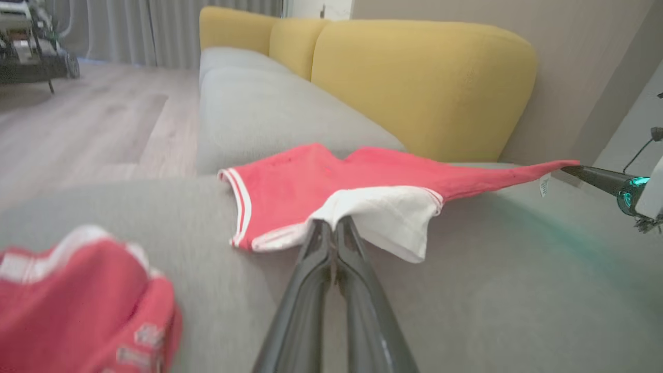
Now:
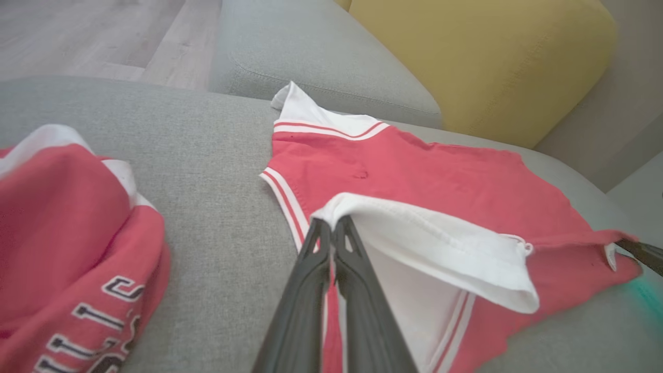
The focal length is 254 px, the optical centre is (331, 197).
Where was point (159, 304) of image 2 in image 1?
[176, 351]
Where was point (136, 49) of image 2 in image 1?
[128, 148]
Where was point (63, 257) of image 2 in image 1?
[103, 321]
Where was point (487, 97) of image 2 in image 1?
[440, 127]
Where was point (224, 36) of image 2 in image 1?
[204, 125]
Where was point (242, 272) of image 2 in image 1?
[240, 314]
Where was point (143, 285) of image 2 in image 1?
[163, 334]
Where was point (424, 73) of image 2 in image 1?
[384, 118]
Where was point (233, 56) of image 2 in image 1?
[215, 141]
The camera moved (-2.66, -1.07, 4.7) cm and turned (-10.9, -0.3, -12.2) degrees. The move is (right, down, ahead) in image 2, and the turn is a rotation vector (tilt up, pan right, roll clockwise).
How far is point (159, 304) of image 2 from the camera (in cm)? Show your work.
Same point in image 1: (176, 351)
Lens distortion: small
Without the rotation = (176, 351) rotated by (10.9, 0.3, 12.2) degrees = (168, 259)
Shift in y = 259 − 304 = -45 px
Pixels from centre = 259 − 197 = 62 px
Depth = (focal length × move down − pixels from centre × move ahead) ÷ shift = (254 × (-1.07) − 62 × 4.7) ÷ (-45) = (-271.78 − 291.4) ÷ (-45) = -563.18 ÷ (-45) = 12.5 cm
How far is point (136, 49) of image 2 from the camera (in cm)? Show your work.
Same point in image 1: (128, 148)
Lens distortion: too large to triangulate
Depth ≈ 101.6 cm
